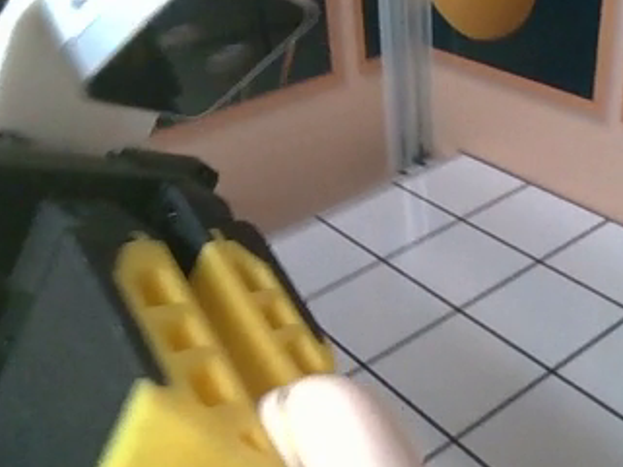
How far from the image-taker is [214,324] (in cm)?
18.1

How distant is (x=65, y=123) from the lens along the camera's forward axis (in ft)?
0.602

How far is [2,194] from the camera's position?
15.7 cm

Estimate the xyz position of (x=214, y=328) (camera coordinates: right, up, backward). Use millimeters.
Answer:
(-22, -22, -181)

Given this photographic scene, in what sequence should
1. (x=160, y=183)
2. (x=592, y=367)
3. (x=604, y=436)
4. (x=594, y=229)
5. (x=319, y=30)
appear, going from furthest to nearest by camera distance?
1. (x=319, y=30)
2. (x=594, y=229)
3. (x=592, y=367)
4. (x=604, y=436)
5. (x=160, y=183)

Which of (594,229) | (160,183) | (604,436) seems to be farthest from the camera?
(594,229)

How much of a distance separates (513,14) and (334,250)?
0.285 metres

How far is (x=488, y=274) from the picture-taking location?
67.3cm

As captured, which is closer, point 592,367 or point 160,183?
point 160,183

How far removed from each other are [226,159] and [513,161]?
302 millimetres

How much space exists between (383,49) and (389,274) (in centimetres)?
28.6

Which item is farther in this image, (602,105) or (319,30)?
(319,30)

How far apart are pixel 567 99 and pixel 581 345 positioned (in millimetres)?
253

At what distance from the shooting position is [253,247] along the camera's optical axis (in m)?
0.199

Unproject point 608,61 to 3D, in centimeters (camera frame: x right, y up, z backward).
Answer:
(26.0, 15.1, -65.8)

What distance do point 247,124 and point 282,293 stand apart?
61.2 centimetres

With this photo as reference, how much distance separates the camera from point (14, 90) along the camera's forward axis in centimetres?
16.9

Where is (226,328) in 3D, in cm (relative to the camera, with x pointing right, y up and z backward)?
(-2.0, -2.2, -17.9)

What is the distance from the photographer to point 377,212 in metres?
0.780

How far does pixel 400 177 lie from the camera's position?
83.8cm

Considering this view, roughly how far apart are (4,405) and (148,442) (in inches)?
1.53

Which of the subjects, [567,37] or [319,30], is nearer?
[567,37]

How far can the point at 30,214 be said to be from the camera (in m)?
0.164
